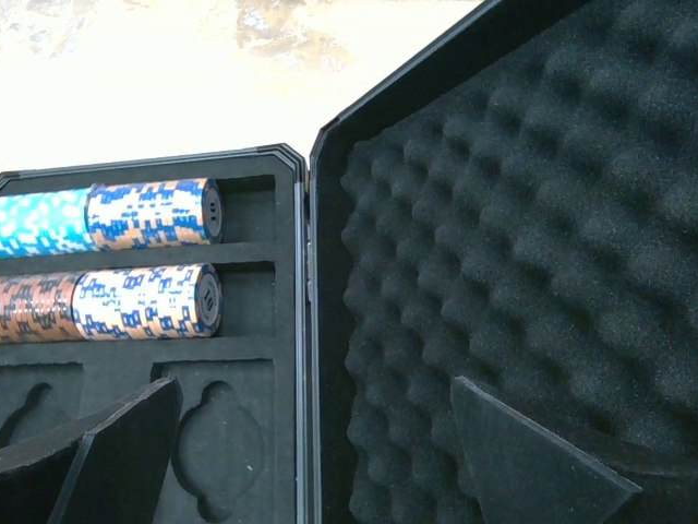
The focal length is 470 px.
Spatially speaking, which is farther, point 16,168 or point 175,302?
point 16,168

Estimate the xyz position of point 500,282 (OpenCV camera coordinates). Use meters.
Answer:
(0.056, 0.008, 0.180)

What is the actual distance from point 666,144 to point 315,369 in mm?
166

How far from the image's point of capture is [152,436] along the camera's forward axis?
115mm

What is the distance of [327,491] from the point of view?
0.711ft

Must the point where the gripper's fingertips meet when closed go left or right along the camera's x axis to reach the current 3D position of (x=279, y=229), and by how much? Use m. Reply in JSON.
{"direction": "left", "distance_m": 0.028}

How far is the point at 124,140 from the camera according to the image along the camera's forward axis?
0.346 meters

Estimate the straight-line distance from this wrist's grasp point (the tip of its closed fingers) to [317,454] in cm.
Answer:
9.2

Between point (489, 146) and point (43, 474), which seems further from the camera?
point (489, 146)

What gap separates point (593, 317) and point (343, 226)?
136 mm

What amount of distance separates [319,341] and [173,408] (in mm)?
106

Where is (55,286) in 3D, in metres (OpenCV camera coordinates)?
(-0.159, 0.013, 0.245)

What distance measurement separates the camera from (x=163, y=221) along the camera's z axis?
251 mm

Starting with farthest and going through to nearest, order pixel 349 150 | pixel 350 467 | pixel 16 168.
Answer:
pixel 16 168, pixel 349 150, pixel 350 467

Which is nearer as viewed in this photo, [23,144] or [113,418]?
[113,418]

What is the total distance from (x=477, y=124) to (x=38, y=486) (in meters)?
0.188

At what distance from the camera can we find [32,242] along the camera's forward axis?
10.29 inches

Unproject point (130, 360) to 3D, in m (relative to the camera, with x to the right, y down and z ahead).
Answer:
(-0.117, 0.053, 0.246)

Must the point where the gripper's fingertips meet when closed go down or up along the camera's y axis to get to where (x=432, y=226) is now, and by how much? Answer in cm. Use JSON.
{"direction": "up", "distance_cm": 5.4}

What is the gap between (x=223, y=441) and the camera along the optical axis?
0.251 meters

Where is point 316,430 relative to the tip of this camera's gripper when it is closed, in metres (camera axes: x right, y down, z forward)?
(-0.005, 0.043, 0.079)

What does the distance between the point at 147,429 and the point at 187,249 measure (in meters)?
0.161

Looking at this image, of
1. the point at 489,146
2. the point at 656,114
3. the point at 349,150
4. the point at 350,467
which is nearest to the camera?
the point at 656,114

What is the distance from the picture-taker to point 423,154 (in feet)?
0.727

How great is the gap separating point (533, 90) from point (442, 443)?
140 millimetres

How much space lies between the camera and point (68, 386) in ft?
0.845

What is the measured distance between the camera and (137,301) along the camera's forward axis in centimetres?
23.6
